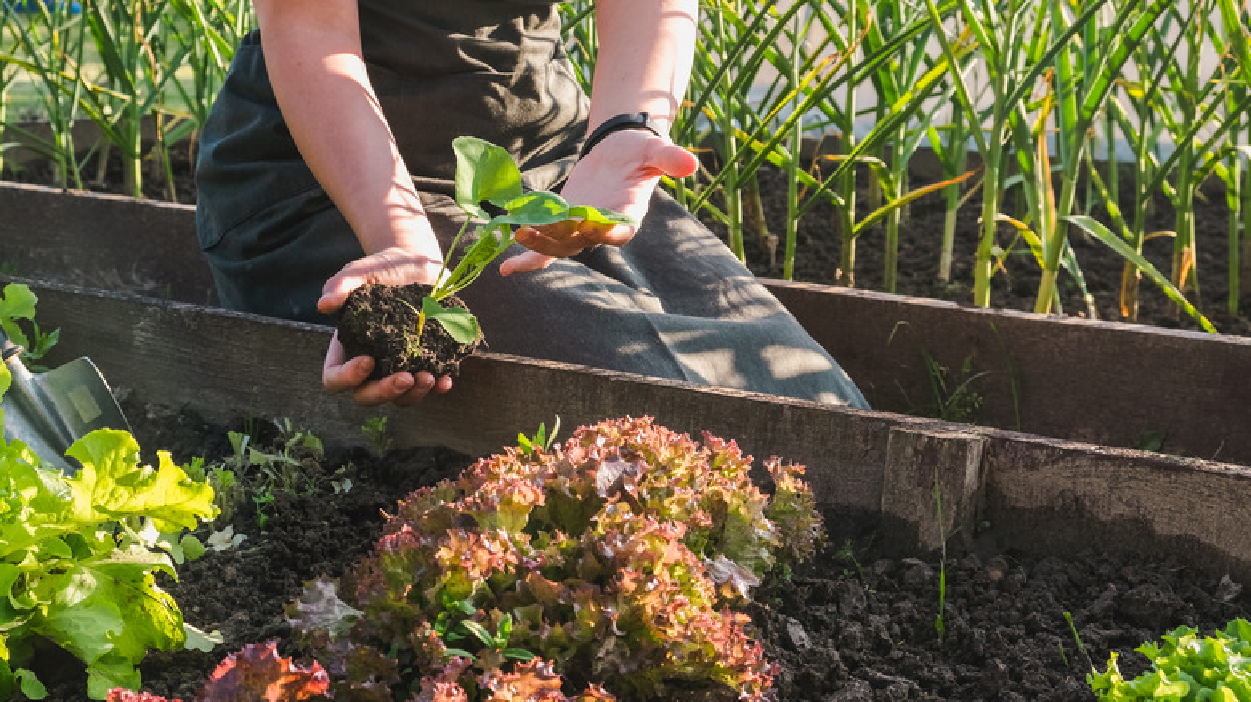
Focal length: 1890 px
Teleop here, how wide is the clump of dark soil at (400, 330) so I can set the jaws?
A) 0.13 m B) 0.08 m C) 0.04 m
A) 0.13 m
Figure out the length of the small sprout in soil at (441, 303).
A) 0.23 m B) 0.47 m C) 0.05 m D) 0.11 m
A) 0.23 m
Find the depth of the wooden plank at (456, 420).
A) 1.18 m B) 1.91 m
B) 1.91 m
